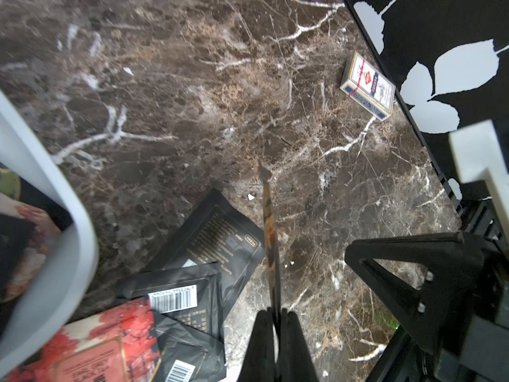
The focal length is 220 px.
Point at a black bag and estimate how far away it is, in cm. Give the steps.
Pixel: (217, 235)
Edges: (179, 229), (251, 275)
Apparent span = sqrt((251 - 179)^2 + (275 - 229)^2) = 85 px
True span: about 7.7 cm
Distance = focal length * true span / apparent span = 220 * 7.7 / 85 = 19.9 cm
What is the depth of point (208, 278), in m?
0.199
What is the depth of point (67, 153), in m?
0.174
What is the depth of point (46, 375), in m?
0.138
